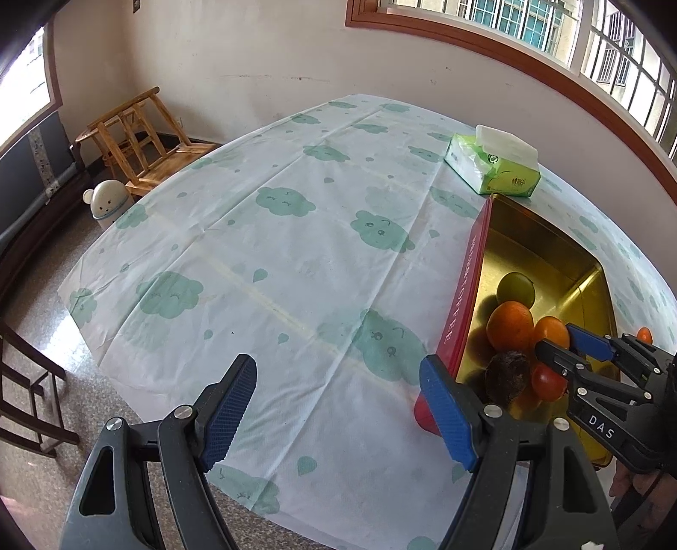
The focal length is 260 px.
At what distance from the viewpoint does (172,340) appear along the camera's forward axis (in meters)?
0.166

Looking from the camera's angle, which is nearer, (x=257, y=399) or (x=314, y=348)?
(x=257, y=399)

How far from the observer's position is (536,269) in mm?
240

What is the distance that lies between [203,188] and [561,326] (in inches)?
15.85

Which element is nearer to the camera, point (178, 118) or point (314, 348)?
point (314, 348)

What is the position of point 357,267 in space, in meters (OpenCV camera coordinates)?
(0.016, -0.006, 0.220)

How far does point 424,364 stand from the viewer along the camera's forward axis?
10.6 centimetres

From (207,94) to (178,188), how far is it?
138.9 cm

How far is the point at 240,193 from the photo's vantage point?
0.903ft

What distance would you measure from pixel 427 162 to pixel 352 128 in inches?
5.87

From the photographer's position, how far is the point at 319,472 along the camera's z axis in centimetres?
12.4

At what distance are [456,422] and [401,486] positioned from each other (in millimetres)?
96

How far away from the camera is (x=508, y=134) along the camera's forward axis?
11.08 inches

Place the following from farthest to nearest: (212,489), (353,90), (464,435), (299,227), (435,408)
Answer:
(353,90), (299,227), (212,489), (435,408), (464,435)

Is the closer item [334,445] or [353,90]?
[334,445]

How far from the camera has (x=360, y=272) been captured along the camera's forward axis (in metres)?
0.217

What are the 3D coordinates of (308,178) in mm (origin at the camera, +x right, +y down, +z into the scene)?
(-35, -115, 297)

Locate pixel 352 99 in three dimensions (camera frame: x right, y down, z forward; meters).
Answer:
(0.034, -0.424, 0.535)

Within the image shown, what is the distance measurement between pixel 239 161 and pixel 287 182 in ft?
0.318

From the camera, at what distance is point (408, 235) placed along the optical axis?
0.818ft

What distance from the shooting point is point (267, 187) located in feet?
0.928

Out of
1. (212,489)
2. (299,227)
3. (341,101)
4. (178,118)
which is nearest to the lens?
(212,489)

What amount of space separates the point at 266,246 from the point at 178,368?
12.8cm
